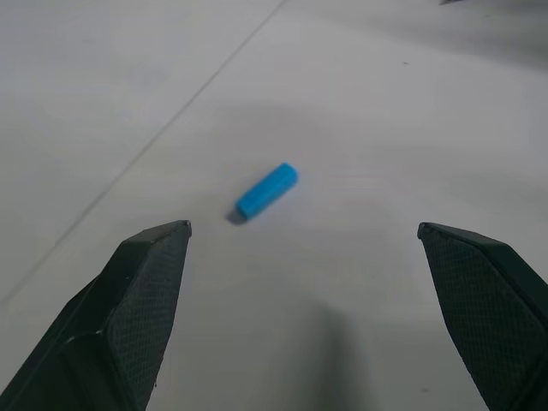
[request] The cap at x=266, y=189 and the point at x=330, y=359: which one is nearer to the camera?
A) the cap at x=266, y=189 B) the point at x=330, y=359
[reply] B)
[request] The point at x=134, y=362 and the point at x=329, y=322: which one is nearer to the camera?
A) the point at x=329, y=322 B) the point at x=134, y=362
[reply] B)
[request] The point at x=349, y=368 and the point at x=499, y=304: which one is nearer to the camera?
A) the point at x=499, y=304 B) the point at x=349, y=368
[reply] A)
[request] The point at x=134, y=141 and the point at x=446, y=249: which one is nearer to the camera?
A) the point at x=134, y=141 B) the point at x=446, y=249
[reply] B)
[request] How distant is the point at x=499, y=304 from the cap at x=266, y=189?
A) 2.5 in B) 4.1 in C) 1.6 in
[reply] B)
